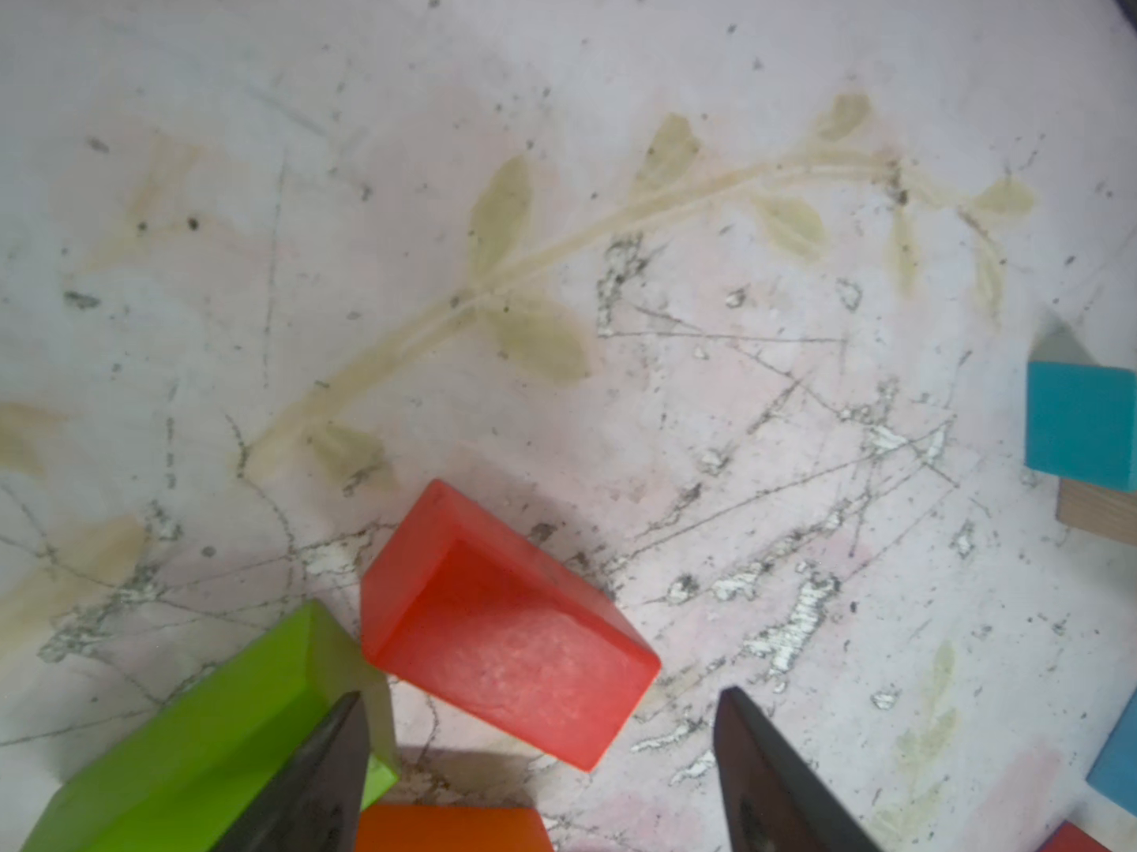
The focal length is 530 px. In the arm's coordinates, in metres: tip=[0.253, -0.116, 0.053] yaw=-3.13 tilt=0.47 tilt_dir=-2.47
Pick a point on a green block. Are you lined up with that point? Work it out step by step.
Green block: pixel (191, 773)
Spot straight below the gripper: (518, 674)
Gap right in the picture ≈ -0.058 m
Gap up in the picture ≈ -0.003 m
Picture right, in the arm's axes = (cos(yaw), sin(yaw)) = (cos(-3.13), sin(-3.13)) = (-1.000, -0.012)
Picture up, in the arm's axes = (-sin(yaw), cos(yaw)) = (0.012, -1.000)
Move = gap right × picture right + gap up × picture up = -0.058 × (-1.000, -0.012) + (-0.003) × (0.012, -1.000) = (0.058, 0.004) m
New position = tip + move = (0.253, -0.116) + (0.058, 0.004) = (0.311, -0.112) m
Distance to move = √(0.058² + 0.004²) = 0.058 m
Lined up (within 0.02 m)? 0.058 ≥ 0.02, so no
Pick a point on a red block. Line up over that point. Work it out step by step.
Red block: pixel (501, 649)
Spot straight below the gripper: (518, 674)
Gap right in the picture ≈ -0.004 m
Gap up in the picture ≈ 0.006 m
Picture right, in the arm's axes = (cos(yaw), sin(yaw)) = (cos(-3.13), sin(-3.13)) = (-1.000, -0.012)
Picture up, in the arm's axes = (-sin(yaw), cos(yaw)) = (0.012, -1.000)
Move = gap right × picture right + gap up × picture up = -0.004 × (-1.000, -0.012) + 0.006 × (0.012, -1.000) = (0.004, -0.006) m
New position = tip + move = (0.253, -0.116) + (0.004, -0.006) = (0.257, -0.122) m
Distance to move = √(0.004² + (-0.006)²) = 0.007 m
Lined up already (within 0.02 m)? 0.007 < 0.02, so yes
